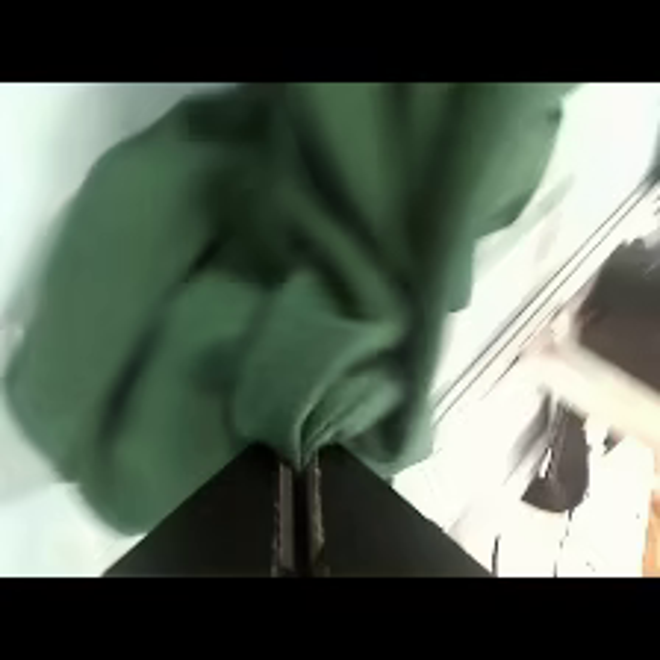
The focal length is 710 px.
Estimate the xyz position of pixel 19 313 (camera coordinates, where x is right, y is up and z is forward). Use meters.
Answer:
(-0.080, 0.008, 0.196)

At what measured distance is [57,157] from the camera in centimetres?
19.1

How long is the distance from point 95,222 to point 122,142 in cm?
2.4

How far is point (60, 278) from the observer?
7.77 inches

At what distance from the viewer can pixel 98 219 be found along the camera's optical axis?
0.198 m

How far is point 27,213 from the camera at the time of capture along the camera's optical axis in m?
0.190

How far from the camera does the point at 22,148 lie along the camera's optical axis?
7.23 inches

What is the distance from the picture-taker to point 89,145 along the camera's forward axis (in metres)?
0.196

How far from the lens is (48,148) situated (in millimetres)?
188

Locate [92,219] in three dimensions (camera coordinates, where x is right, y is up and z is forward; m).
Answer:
(-0.060, 0.034, 0.197)

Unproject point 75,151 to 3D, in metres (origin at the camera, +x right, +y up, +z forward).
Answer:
(-0.063, 0.052, 0.193)

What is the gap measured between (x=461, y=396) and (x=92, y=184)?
0.948ft

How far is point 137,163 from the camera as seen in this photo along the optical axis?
199mm

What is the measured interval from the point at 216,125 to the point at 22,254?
6.7 cm

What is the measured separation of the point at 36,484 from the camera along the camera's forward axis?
221 mm
